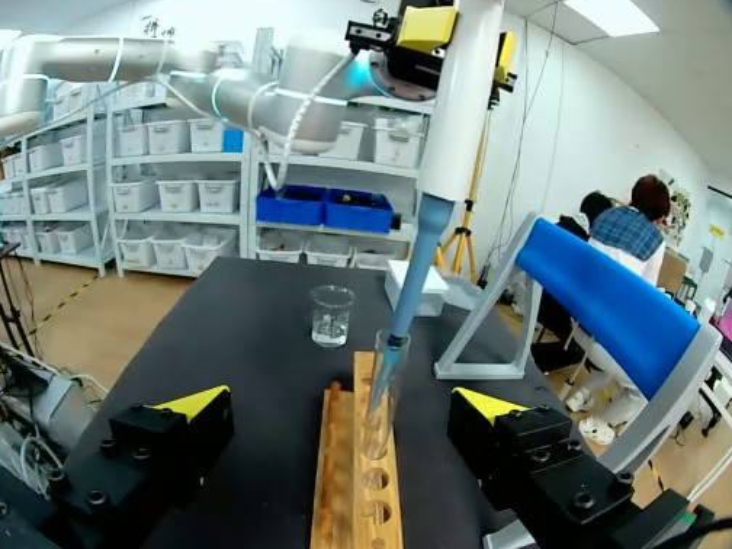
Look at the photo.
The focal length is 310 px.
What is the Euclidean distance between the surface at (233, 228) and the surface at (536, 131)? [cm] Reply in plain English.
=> I'd say 270.7 centimetres.
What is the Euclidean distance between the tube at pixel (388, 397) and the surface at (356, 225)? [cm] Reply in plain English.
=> I'd say 171.6 centimetres.
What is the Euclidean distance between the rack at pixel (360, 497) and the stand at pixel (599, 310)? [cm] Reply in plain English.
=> I'd say 25.3 centimetres.
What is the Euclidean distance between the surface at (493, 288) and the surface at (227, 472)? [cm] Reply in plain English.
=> I'd say 39.5 centimetres.
